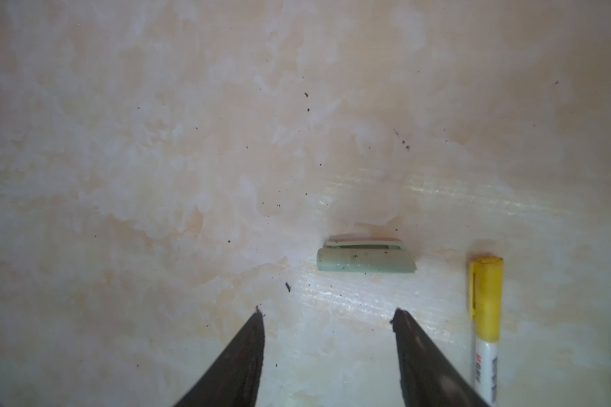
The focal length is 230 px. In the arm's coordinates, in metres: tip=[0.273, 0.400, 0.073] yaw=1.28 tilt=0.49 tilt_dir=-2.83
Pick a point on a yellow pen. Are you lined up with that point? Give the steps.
Yellow pen: pixel (485, 269)
Spot straight below the gripper: (348, 276)
Error right in the picture ≈ 0.073 m
Error up in the picture ≈ 0.011 m
Picture right, in the arm's axes = (cos(yaw), sin(yaw)) = (cos(1.28), sin(1.28)) = (0.287, 0.958)
Picture up, in the arm's axes = (-sin(yaw), cos(yaw)) = (-0.958, 0.287)
Move = error right × picture right + error up × picture up = 0.073 × (0.287, 0.958) + 0.011 × (-0.958, 0.287) = (0.010, 0.073) m
New position = tip + move = (0.273, 0.400) + (0.010, 0.073) = (0.283, 0.473) m
Length of the move = √(0.010² + 0.073²) = 0.074 m
Lined up (within 0.02 m)? 0.074 ≥ 0.02, so no
